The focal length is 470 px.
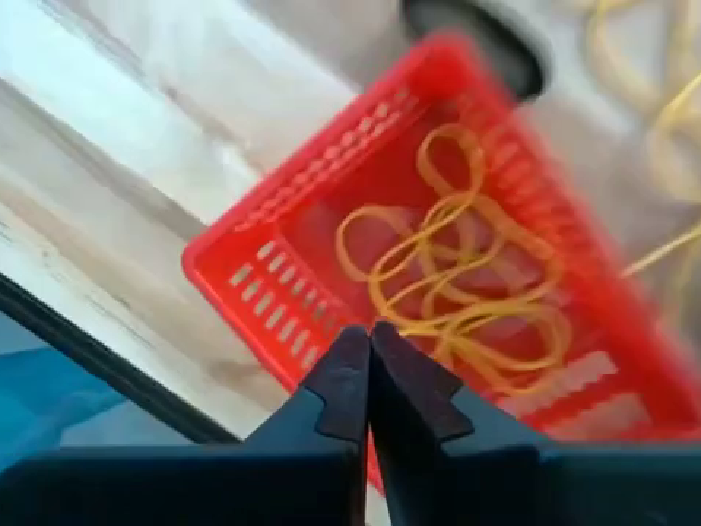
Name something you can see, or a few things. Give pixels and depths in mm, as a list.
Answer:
- red basket (288, 249): 209 mm

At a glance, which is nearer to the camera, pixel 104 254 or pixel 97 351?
pixel 104 254

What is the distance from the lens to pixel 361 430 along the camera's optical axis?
0.061m

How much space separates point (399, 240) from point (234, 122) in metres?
0.086

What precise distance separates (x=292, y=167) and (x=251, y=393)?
14.4 cm

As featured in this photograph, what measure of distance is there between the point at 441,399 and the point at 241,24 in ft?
0.568

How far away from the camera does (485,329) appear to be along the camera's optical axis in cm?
21.0

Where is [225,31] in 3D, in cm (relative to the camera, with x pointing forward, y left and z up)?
(18.7, 5.0, 9.3)

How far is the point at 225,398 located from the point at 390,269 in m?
0.115

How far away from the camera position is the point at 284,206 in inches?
7.34

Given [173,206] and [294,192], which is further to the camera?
[173,206]

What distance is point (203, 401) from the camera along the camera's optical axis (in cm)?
25.0

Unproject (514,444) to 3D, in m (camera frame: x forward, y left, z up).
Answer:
(0.058, -0.020, -0.022)

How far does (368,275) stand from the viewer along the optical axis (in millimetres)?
209

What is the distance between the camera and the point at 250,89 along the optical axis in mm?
194

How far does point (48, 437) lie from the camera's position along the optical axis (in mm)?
279

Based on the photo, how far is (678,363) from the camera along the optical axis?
0.497ft

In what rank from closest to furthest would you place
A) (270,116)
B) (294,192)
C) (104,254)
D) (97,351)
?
1. (294,192)
2. (270,116)
3. (104,254)
4. (97,351)
